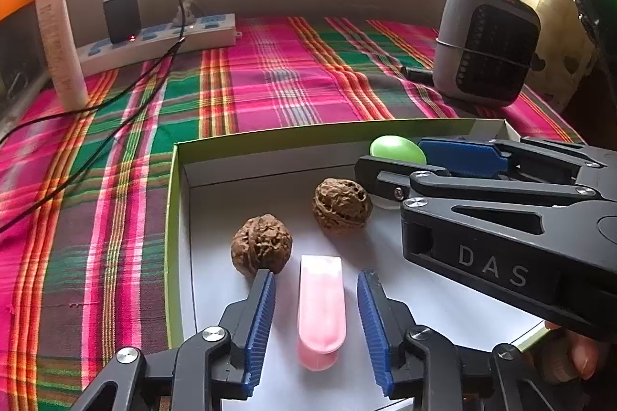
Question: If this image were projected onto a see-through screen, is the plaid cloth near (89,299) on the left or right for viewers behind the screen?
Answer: right

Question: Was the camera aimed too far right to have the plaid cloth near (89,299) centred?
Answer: yes

